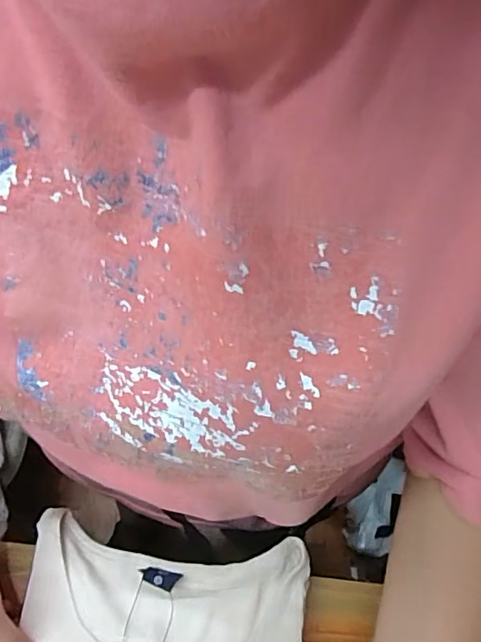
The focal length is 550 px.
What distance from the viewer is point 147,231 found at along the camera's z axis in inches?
7.75

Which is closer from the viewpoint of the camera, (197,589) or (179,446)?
(179,446)

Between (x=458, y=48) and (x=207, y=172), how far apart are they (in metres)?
0.069

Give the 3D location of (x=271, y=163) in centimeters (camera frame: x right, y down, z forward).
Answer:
(0.8, -4.2, 16.4)

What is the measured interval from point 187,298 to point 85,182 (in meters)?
0.050

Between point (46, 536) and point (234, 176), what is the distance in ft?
1.160

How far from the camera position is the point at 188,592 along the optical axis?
1.269 feet

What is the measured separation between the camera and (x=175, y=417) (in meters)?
0.226

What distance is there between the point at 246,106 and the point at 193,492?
0.798 ft

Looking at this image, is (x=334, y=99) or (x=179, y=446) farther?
(x=179, y=446)

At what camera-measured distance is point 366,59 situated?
144 millimetres

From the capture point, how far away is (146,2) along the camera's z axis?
136mm

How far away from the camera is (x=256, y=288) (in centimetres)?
17.9

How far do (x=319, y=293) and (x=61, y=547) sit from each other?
13.15 inches

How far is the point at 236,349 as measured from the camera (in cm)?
19.0

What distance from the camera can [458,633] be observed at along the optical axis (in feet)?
0.946

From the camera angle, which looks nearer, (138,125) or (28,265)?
(138,125)

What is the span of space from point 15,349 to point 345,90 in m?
0.161

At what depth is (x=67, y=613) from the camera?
383 millimetres

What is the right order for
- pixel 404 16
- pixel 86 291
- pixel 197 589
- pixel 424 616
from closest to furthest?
pixel 404 16, pixel 86 291, pixel 424 616, pixel 197 589

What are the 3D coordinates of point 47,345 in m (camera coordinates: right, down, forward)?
(-0.081, 0.012, 0.231)

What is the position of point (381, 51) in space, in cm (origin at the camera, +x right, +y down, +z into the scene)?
(3.3, -6.1, 14.3)

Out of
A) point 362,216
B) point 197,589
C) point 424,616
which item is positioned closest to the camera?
point 362,216
